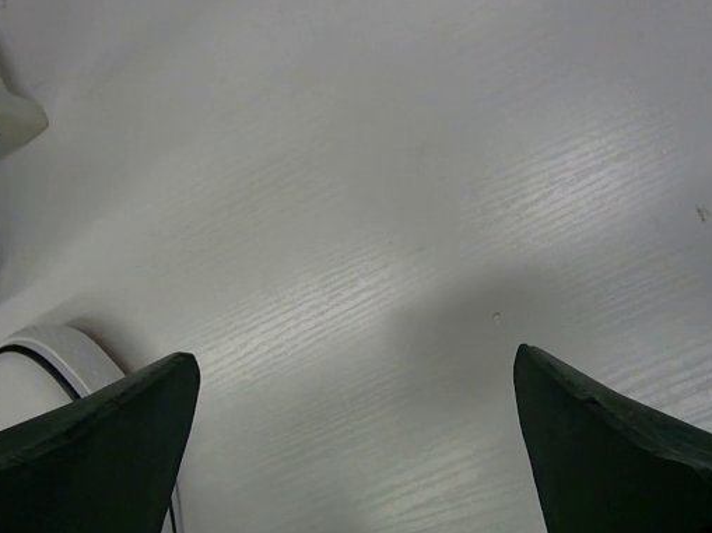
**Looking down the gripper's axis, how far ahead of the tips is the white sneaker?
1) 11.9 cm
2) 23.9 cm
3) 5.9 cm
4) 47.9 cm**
3

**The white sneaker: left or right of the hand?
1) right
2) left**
2

